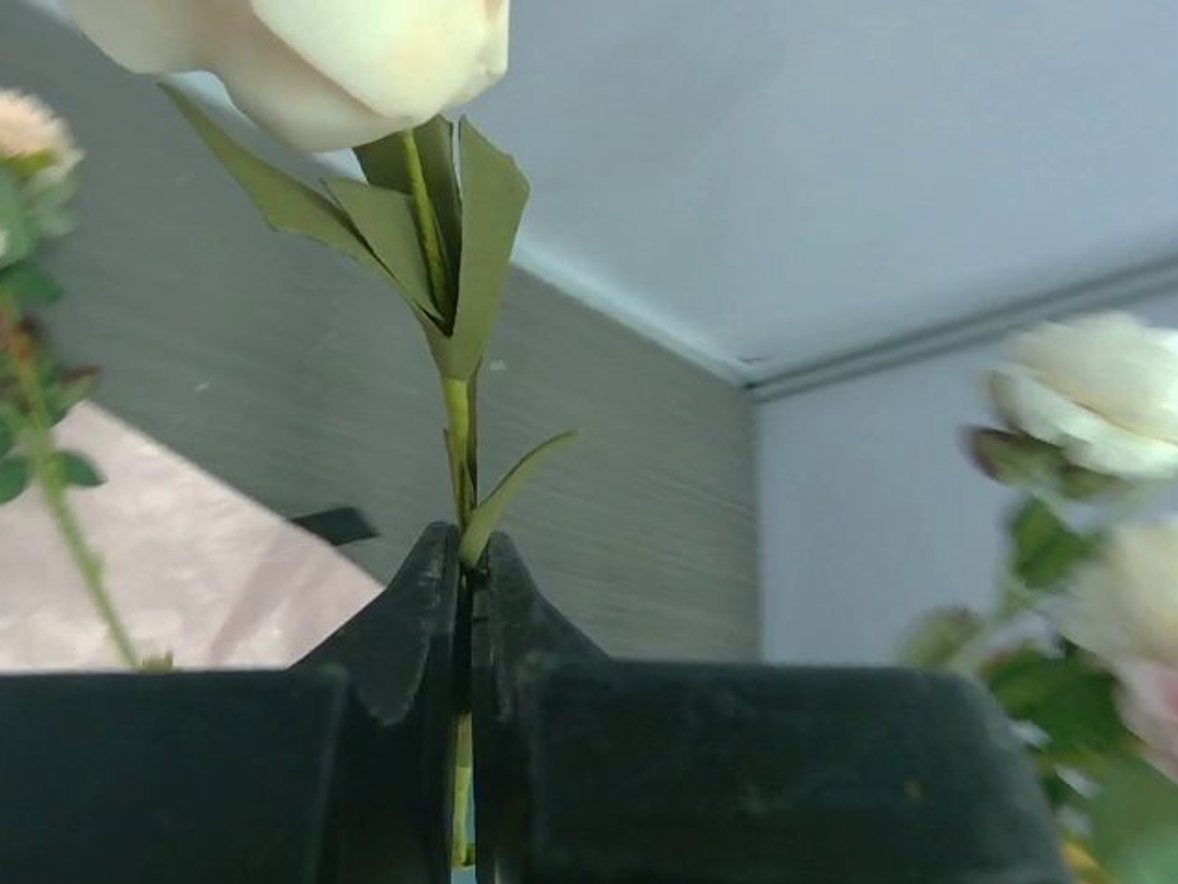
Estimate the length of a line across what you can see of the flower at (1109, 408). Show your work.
Real size ≈ 5.5 cm
Edge pixels: (1091, 468), (1137, 320)
Apparent size = √((1137 − 1091)² + (468 − 320)²) = 155 px
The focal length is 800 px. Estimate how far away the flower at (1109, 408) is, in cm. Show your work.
Depth = focal length × real size / apparent size = 800 × 5.5 / 155 = 28.4 cm
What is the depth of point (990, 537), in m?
0.737
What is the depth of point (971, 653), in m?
0.310
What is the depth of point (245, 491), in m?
0.521
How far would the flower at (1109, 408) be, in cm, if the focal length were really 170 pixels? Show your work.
Depth = focal length × real size / apparent size = 170 × 5.5 / 155 = 6.0 cm
